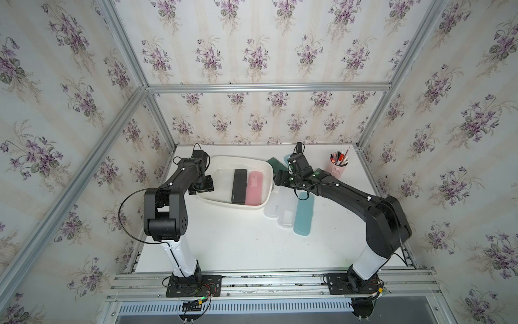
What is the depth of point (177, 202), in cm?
50.0
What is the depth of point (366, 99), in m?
1.052
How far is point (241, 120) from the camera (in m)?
1.145
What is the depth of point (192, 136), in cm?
121.5
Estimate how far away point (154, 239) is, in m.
0.518
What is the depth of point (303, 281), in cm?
76.2
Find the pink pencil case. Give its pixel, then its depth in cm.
(254, 182), 103.8 cm
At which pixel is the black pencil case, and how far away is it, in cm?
(239, 185), 101.6 cm
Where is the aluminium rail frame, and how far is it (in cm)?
(242, 294), 73.5 cm
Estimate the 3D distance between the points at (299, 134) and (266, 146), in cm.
21.7
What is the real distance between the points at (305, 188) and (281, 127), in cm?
60.0
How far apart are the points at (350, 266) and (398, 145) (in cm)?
65.1
